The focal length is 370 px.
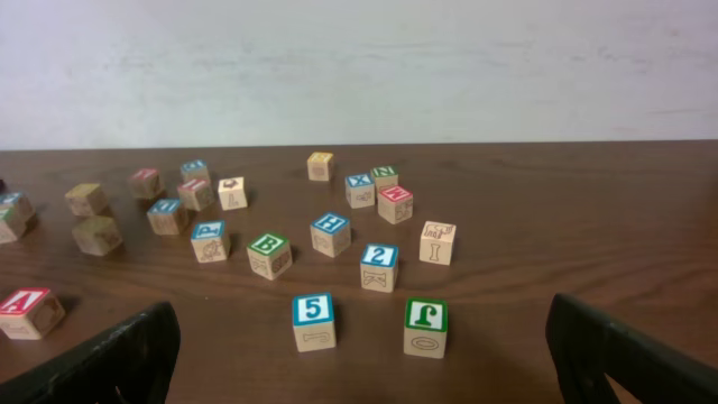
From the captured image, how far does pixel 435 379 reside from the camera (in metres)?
0.26

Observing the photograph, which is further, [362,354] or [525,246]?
[525,246]

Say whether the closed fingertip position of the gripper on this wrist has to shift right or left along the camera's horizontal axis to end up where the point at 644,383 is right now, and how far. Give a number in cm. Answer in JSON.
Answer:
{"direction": "right", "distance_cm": 5.1}

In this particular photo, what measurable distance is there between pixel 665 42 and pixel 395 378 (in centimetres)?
60.1

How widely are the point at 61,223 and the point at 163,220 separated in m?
0.16

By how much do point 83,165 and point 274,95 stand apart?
1.105ft

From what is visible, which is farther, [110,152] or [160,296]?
[110,152]

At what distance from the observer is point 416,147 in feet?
1.96

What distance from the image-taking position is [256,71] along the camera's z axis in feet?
1.87

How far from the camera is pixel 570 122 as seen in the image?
0.58 metres

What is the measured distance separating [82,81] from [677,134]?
974 millimetres

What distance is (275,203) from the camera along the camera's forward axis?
465mm

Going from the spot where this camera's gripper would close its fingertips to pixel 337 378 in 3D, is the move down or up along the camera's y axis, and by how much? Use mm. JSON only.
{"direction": "down", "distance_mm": 93}

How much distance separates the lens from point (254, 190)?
0.50 meters

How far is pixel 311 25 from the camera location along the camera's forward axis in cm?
53.1

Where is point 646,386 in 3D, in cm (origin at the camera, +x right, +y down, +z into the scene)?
(5.0, 3.2, 6.3)

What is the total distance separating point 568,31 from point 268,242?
0.51 m

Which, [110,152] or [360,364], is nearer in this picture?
[360,364]

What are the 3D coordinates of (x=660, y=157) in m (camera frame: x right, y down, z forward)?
(0.452, -0.062, 0.535)

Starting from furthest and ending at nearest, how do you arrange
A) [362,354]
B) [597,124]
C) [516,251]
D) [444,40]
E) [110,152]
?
[110,152], [597,124], [444,40], [516,251], [362,354]

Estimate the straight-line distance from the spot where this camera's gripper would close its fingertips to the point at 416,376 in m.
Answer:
0.19

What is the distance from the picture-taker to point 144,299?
33.3 cm

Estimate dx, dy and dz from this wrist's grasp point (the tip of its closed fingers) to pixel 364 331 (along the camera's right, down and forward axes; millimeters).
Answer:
(7, 71, 198)

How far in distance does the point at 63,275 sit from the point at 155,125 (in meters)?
0.34

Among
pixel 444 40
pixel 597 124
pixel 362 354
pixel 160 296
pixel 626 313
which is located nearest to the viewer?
pixel 362 354

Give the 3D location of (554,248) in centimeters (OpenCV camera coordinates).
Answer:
(20.4, 5.0, 37.0)

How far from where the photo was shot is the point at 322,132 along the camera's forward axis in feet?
2.02
